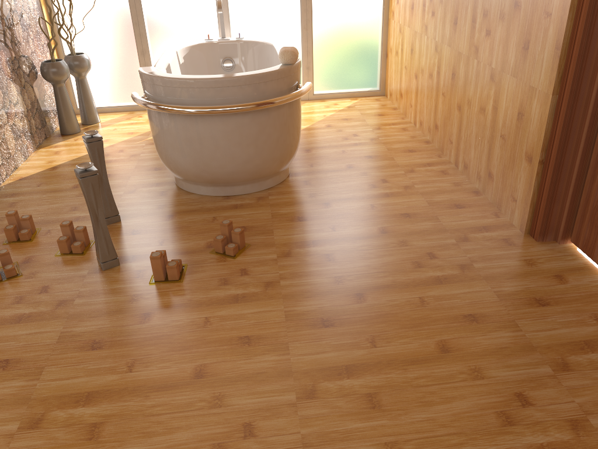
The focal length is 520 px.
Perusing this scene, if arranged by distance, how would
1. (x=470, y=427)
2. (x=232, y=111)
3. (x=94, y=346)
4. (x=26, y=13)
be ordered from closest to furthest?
(x=470, y=427)
(x=94, y=346)
(x=232, y=111)
(x=26, y=13)

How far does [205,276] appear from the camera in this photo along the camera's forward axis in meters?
2.21

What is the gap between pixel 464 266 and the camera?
7.28 ft

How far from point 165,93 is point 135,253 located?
797mm

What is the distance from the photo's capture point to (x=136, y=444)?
148 cm

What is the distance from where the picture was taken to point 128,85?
4453mm

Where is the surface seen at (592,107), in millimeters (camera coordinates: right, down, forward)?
(1161, -461, 2049)

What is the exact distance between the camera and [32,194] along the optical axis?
9.93 feet

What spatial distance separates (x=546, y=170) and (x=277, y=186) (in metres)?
1.42

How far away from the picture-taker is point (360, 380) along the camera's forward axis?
5.46 ft

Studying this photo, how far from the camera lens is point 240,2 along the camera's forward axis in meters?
4.24

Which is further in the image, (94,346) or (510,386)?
(94,346)

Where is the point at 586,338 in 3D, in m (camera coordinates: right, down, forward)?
(1.00, 0.40, 1.80)

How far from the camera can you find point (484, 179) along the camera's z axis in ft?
9.21

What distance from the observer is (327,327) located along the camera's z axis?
6.22 feet

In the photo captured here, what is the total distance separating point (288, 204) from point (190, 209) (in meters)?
0.53

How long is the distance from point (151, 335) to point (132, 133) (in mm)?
2472

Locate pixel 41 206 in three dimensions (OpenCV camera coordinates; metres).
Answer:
(-1.43, -0.10, 2.88)

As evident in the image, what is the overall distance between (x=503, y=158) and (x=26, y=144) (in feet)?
9.89

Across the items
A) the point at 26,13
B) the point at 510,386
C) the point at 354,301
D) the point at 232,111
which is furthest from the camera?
the point at 26,13

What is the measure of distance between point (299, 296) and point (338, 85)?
302cm

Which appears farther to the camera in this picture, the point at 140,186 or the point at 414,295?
the point at 140,186

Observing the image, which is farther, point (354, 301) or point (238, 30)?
point (238, 30)
